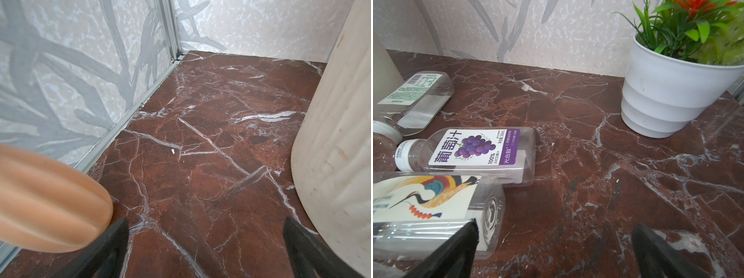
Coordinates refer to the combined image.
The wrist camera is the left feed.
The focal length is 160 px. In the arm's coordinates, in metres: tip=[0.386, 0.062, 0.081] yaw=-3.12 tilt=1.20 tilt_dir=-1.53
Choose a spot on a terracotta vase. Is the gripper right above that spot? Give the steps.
Terracotta vase: at (44, 205)
Spot straight below the gripper: (210, 250)
Error right in the image ≈ -0.106 m
Error up in the image ≈ 0.015 m
Image right, in the arm's axes = (cos(yaw), sin(yaw)) = (cos(-3.12), sin(-3.12)) = (-1.000, -0.022)
Image up, in the arm's axes = (-sin(yaw), cos(yaw)) = (0.022, -1.000)
Move = error right × image right + error up × image up = -0.106 × (-1.000, -0.022) + 0.015 × (0.022, -1.000) = (0.106, -0.013) m
New position = tip + move = (0.386, 0.062) + (0.106, -0.013) = (0.492, 0.049) m
Length of the move = √(0.106² + (-0.013)²) = 0.107 m
Lined up (within 0.02 m)? 0.107 ≥ 0.02, so no
